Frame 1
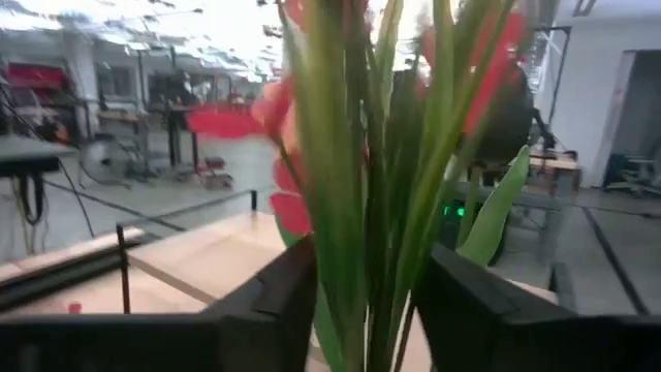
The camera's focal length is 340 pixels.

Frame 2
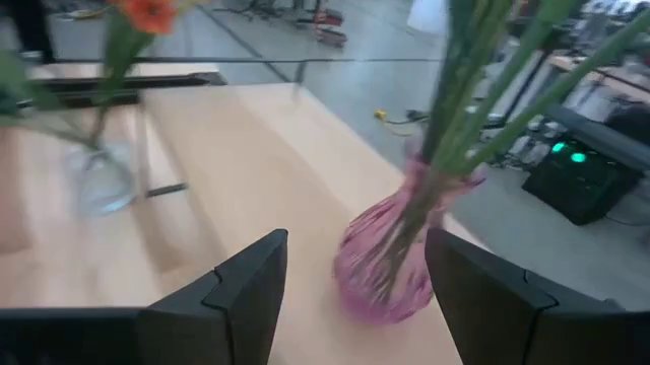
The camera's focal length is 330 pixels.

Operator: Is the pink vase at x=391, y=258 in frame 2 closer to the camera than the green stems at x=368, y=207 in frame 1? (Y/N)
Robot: N
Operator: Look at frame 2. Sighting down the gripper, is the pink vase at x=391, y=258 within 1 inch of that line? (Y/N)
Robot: N
